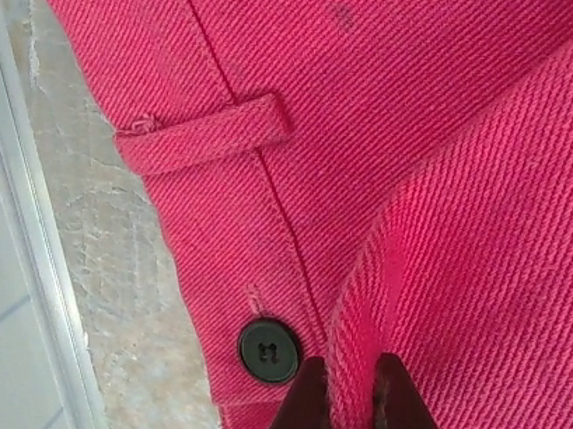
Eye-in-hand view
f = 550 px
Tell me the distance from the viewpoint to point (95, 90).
About 15.4 cm

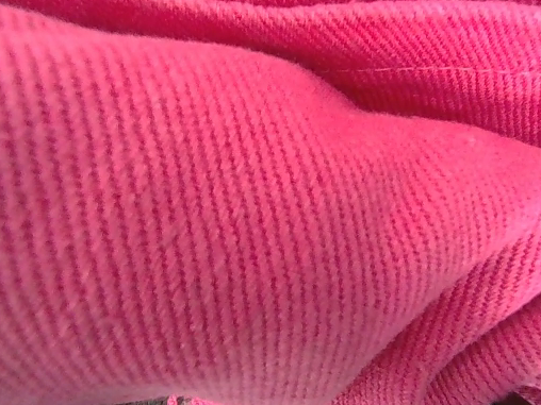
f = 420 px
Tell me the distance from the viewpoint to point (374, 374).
About 6.6 cm

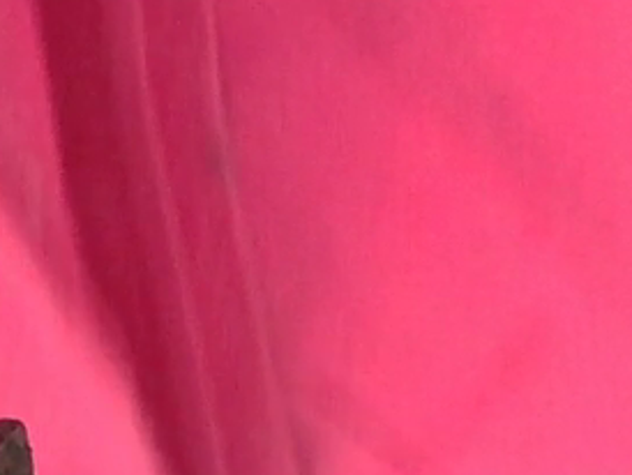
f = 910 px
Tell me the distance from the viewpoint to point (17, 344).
About 18.0 cm

